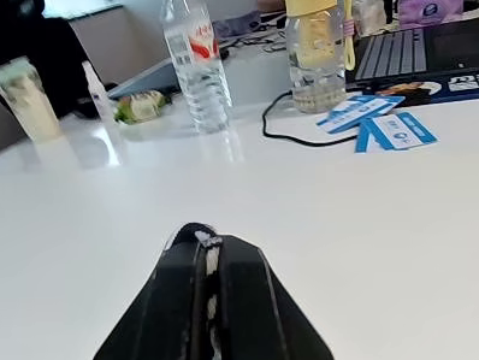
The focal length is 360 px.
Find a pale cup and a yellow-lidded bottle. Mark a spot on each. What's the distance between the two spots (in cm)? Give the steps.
Pale cup: at (27, 96), depth ≈ 78.9 cm
Yellow-lidded bottle: at (314, 35), depth ≈ 51.3 cm
Difference across the image ≈ 54.7 cm
Depth difference = 78.9 − 51.3 = 27.6 cm
Total distance = √(difference across the image² + depth difference²) = √(54.7² + 27.6²) = 61.3 cm
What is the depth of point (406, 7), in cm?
84.8
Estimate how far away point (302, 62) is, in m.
0.539
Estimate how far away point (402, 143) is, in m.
0.418
